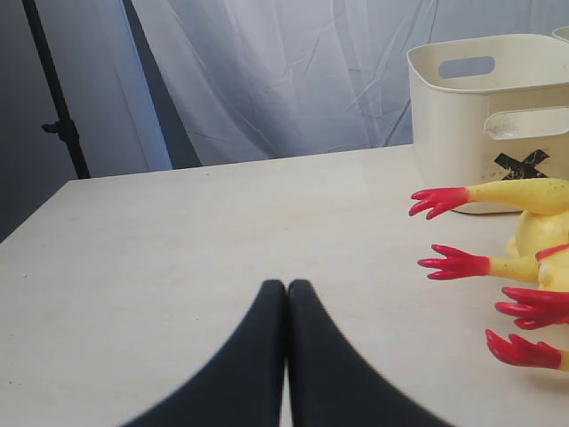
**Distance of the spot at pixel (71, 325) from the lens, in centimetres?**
approx. 41.5 centimetres

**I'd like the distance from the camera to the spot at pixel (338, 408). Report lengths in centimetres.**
approx. 6.2 centimetres

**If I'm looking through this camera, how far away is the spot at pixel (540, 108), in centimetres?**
approx. 40.8 centimetres

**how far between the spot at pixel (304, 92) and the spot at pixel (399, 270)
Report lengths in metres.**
approx. 0.488 metres

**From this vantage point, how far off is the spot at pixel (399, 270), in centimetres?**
approx. 41.9 centimetres

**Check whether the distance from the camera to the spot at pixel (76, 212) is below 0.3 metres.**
nope

